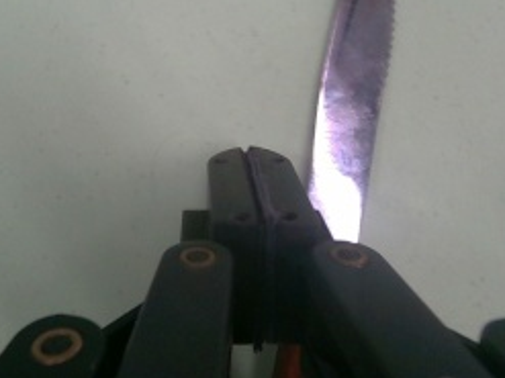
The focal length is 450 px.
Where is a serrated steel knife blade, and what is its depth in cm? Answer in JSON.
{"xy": [346, 107], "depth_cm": 11.4}
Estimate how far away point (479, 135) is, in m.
0.110
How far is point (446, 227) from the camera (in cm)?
10.8
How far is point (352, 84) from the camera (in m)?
0.114
